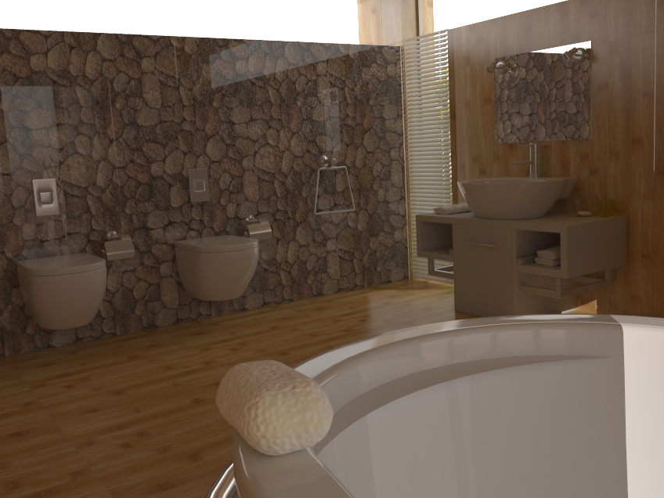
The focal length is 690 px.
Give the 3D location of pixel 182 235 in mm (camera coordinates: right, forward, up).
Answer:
(-905, 4188, 83)

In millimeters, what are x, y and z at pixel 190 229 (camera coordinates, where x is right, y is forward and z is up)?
(-859, 4217, 121)

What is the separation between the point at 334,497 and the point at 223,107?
12.5 ft

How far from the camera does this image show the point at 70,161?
3794 mm

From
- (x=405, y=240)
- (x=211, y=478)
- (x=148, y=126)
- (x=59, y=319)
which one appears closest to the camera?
(x=211, y=478)

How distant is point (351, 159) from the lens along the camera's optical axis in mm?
4837

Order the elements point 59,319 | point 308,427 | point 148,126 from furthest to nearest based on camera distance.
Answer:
1. point 148,126
2. point 59,319
3. point 308,427

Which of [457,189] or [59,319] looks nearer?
[59,319]

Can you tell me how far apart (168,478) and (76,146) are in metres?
2.23

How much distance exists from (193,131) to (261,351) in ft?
4.75

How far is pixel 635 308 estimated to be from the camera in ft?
12.2

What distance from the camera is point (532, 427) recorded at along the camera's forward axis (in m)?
1.20

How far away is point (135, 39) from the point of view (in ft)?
12.9

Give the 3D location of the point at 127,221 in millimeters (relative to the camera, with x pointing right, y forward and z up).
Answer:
(-1180, 3999, 156)

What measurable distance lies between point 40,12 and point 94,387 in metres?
1.98

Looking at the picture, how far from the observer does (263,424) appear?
0.71m

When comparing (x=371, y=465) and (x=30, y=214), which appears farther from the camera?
(x=30, y=214)

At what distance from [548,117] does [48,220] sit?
2.87m

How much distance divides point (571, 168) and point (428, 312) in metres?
1.17

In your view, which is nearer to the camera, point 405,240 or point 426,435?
point 426,435

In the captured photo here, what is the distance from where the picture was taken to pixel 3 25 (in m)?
3.55

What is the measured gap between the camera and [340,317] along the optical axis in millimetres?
4190

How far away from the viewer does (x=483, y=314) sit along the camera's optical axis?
13.1 ft
